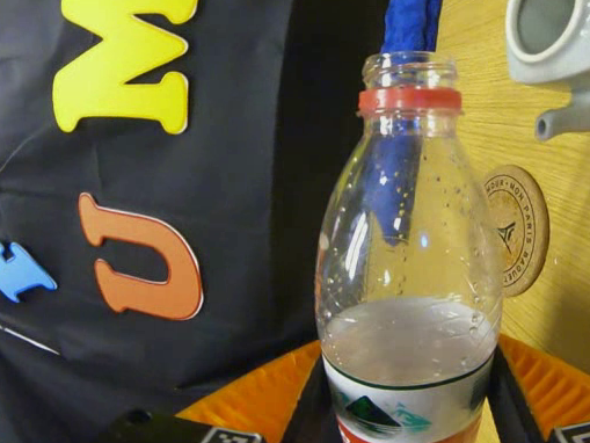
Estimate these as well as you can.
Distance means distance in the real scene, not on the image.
What's the spatial distance between point 463,335 and point 347,205?
2.0 inches.

How far does the camera sit from point 347,205?
3.8 inches.

For the log: distance between point 399,343 and point 255,349?
28.3 inches.

Judging by depth only, is point 255,349 nearer to the viewer than point 337,137? (yes/no)
No.

Tell me which of point 570,255 and point 442,167 sits nearer to the lens.
Point 442,167.

What depth does the camera see point 463,335 at?
3.6 inches.

How far is it from point 442,167 over to point 570,255?
4.4 inches.

Tell me the distance from the camera to point 399,343.
3.7 inches.

